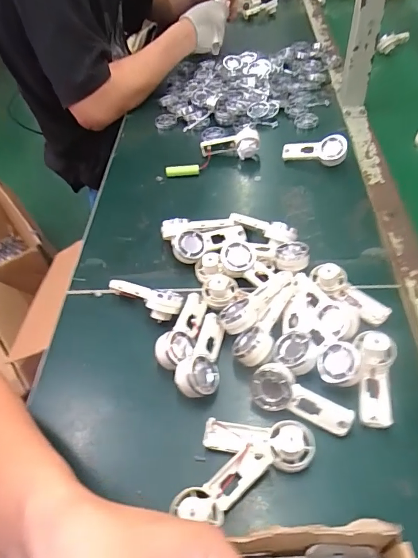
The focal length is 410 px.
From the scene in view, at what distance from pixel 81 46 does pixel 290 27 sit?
64.5 cm

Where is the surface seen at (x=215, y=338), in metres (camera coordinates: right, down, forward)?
(0.007, 0.063, 0.432)

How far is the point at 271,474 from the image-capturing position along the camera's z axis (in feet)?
1.17

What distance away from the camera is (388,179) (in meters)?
0.60

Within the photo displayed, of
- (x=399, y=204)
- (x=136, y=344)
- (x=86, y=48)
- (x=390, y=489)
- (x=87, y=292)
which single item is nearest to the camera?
(x=390, y=489)

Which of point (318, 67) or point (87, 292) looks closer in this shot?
point (87, 292)

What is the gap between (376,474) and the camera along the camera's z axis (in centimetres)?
34.9

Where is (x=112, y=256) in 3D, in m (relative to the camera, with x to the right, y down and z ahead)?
(-0.127, -0.029, 0.536)

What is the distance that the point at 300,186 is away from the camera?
59.9 cm

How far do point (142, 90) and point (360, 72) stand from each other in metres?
0.38

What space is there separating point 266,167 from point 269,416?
391mm

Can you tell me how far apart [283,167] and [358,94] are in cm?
21.9

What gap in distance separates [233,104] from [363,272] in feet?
1.28

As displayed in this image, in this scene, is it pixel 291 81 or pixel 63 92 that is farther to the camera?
pixel 291 81

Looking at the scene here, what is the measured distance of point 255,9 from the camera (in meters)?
1.04

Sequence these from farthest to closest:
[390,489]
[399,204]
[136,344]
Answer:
[399,204]
[136,344]
[390,489]

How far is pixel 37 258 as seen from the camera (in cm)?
111.6

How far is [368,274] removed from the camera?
48.5 centimetres

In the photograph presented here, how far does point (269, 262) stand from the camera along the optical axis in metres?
0.49

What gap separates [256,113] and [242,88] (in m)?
0.08

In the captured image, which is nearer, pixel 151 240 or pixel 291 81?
pixel 151 240

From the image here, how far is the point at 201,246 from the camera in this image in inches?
19.60

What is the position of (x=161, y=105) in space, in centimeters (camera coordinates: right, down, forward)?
(-8.6, -31.4, 74.0)
